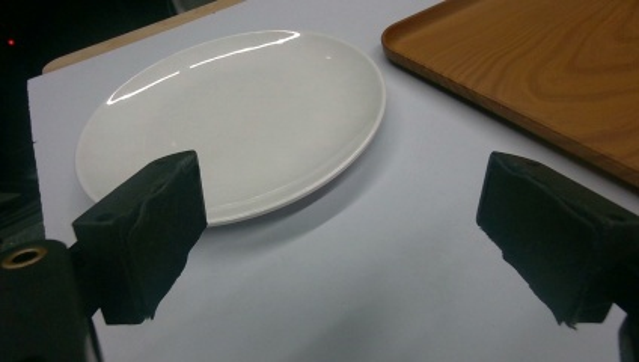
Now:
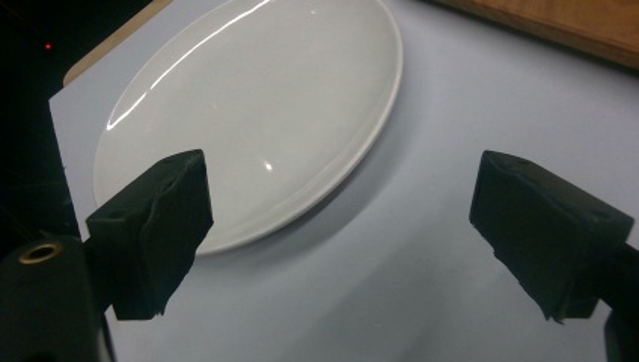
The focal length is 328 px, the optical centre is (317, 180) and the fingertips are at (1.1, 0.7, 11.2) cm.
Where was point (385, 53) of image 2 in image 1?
[370, 99]
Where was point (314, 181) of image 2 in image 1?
[295, 183]
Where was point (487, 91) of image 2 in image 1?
[449, 140]
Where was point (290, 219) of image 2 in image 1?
[270, 209]
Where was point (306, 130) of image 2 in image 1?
[293, 143]
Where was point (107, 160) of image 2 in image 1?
[93, 138]
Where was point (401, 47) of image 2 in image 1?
[385, 97]
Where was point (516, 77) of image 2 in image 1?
[470, 134]
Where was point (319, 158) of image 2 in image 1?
[302, 166]
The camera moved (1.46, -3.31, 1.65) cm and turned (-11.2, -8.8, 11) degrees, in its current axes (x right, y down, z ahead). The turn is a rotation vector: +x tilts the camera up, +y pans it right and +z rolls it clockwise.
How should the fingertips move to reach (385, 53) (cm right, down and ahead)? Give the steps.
Match in image 1: (370, 99)
Lens distortion: small
With the camera's turn undone = (370, 99) rotated by (11.2, 8.8, -11) degrees = (404, 7)
Disparity in y = 7 - 53 = -46 px
Pixels from centre = 7 - 180 = -173 px
Depth = (focal length * move down - pixels from centre * move ahead) / disparity = (328 * (-3.31) - (-173) * 1.65) / (-46) = (-1085.68 - (-285.45)) / (-46) = -800.23 / (-46) = 17.4 cm
Right of the camera = (x - centre x) * depth / focal length = (385 - 317) * 17.4 / 328 = 3.6 cm
Down from the camera = (y - centre y) * depth / focal length = (53 - 180) * 17.4 / 328 = -6.7 cm
From the fingertips = (right, down, depth) - fingertips = (3.6, -6.7, 17.4) - (1.1, 0.7, 11.2) = (2.5, -7.4, 6.2) cm
Between the fingers? no
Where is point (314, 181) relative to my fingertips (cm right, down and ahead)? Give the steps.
Match in image 1: (295, 183)
Lens distortion: small
With the camera's turn undone = (295, 183) rotated by (11.2, 8.8, -11) degrees = (340, 118)
Disparity in y = 118 - 181 = -63 px
Pixels from centre = 118 - 180 = -62 px
Depth = (focal length * move down - pixels from centre * move ahead) / disparity = (328 * (-3.31) - (-62) * 1.65) / (-63) = (-1085.68 - (-102.3)) / (-63) = -983.38 / (-63) = 15.6 cm
Right of the camera = (x - centre x) * depth / focal length = (314 - 317) * 15.6 / 328 = -0.1 cm
Down from the camera = (y - centre y) * depth / focal length = (181 - 180) * 15.6 / 328 = 0.0 cm
From the fingertips = (right, down, depth) - fingertips = (-0.1, 0.0, 15.6) - (1.1, 0.7, 11.2) = (-1.2, -0.7, 4.4) cm
Between the fingers? no
